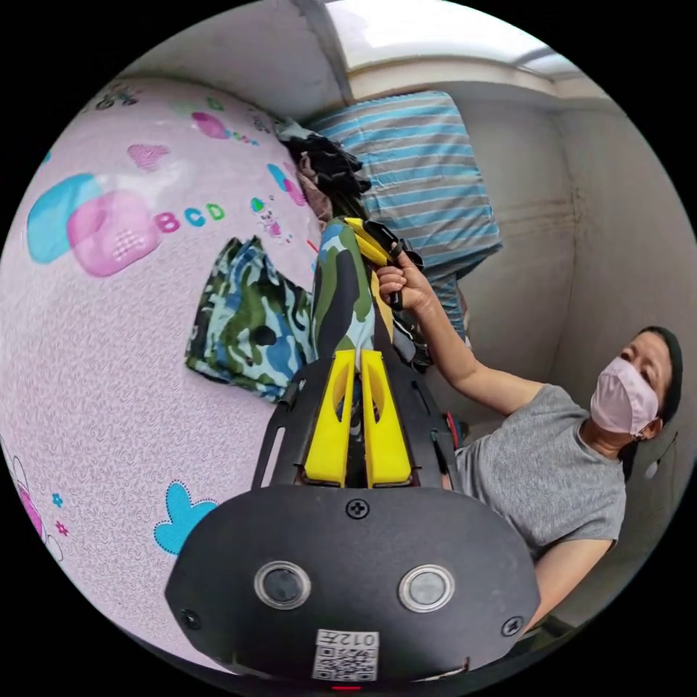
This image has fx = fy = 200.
Which one is more in the foreground, the camouflage pants seen at [250, 319] or the spot at pixel [410, 444]?
Answer:
the spot at pixel [410, 444]
I need to know: is the spot at pixel [173, 347] nearer the camera than the spot at pixel [345, 359] is?
Answer:
no
Which of the spot at pixel [509, 268] and the spot at pixel [391, 208] is at the greater distance from the camera?
Answer:
the spot at pixel [509, 268]
i need the depth for the spot at pixel [176, 371]
Answer:
about 0.206 m
